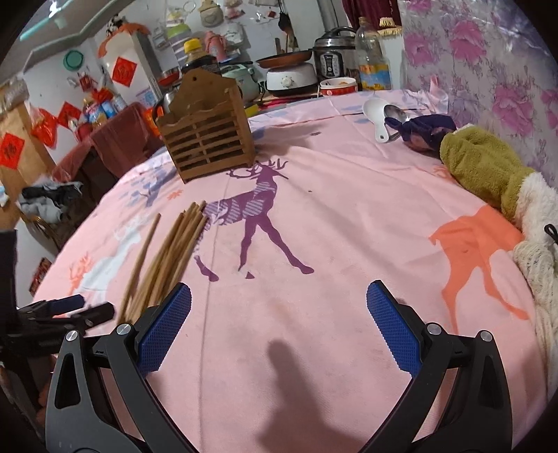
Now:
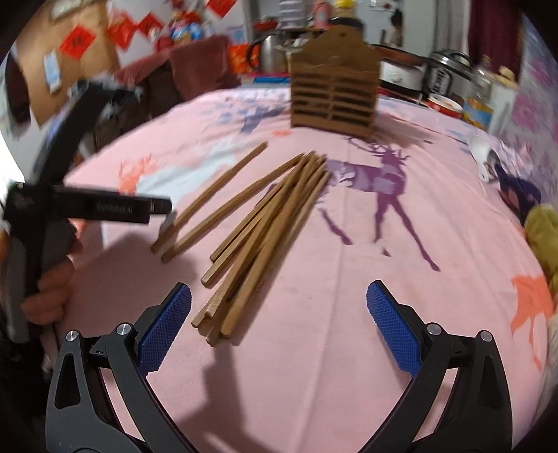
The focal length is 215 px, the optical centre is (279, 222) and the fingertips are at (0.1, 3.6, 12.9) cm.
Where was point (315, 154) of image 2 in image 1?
[193, 206]
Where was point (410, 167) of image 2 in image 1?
[286, 173]
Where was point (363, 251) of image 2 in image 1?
[227, 282]
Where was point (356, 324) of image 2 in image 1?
[224, 351]
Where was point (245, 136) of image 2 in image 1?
[148, 210]
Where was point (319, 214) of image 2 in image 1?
[193, 262]
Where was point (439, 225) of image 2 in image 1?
[312, 222]
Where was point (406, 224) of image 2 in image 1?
[273, 237]
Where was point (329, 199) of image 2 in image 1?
[202, 244]
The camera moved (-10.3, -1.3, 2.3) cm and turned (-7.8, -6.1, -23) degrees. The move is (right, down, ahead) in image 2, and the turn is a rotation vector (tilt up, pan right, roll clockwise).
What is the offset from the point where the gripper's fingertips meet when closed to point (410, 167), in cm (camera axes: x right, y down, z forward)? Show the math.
Same point in image 1: (286, 173)
Lens distortion: too large to triangulate
Estimated depth ≈ 23.5 cm
Right of the camera ≈ 17.0 cm
Down from the camera ≈ -7.2 cm
Offset = (right, down, depth) − fingertips = (17.0, -7.2, 23.5) − (0.1, 3.6, 12.9) = (16.9, -10.8, 10.6) cm
Is that point where the fingertips would close? no
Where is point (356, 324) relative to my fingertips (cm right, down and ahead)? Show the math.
Same point in image 1: (224, 351)
Lens distortion: too large to triangulate
Estimated depth ≈ 11.9 cm
Right of the camera ≈ 4.9 cm
Down from the camera ≈ 6.5 cm
Offset = (right, down, depth) − fingertips = (4.9, 6.5, 11.9) − (0.1, 3.6, 12.9) = (4.8, 2.9, -1.0) cm
Is that point where the fingertips would close? no
